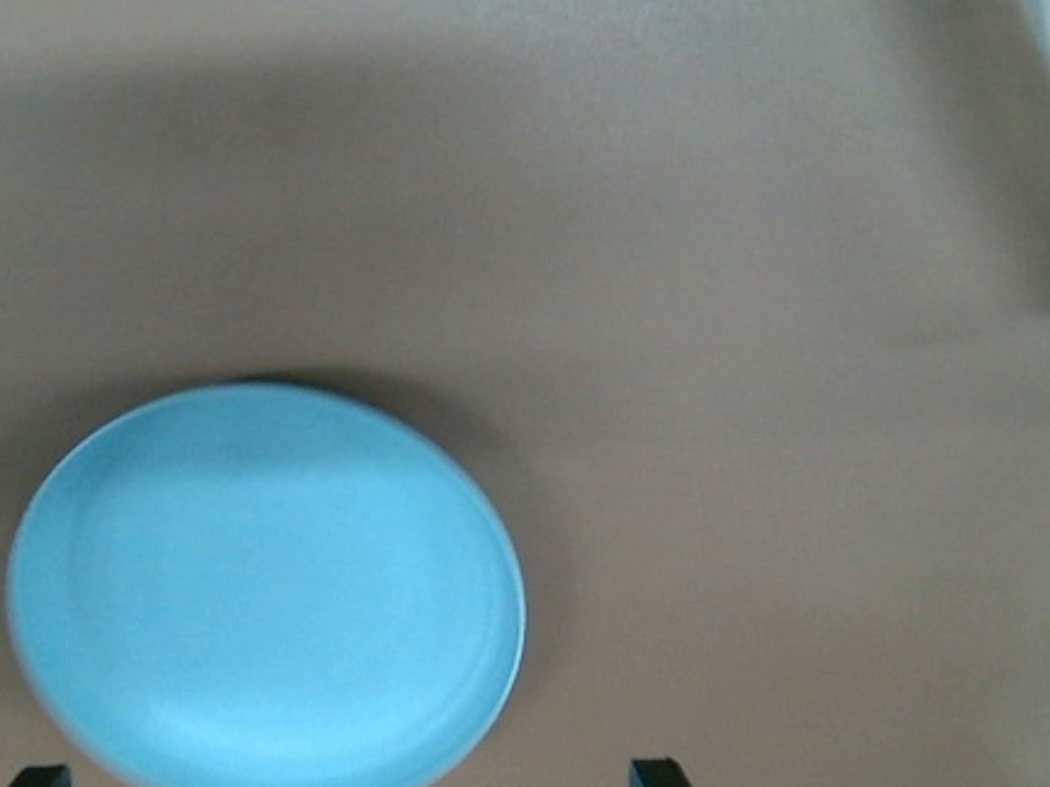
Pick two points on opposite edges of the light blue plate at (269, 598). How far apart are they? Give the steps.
Real span ≈ 20.7 cm
Edge pixels: (10, 603), (522, 603)
Apparent span = 522 - 10 = 512 px
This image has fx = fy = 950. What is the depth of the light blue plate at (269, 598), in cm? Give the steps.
Depth = focal length × real span / apparent span = 950 × 20.7 / 512 = 38.4 cm
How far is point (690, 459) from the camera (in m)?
0.364
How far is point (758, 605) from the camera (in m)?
0.390
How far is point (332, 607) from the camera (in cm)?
39.1
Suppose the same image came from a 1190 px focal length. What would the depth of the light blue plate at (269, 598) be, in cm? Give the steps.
Depth = focal length × real span / apparent span = 1190 × 20.7 / 512 = 48.1 cm
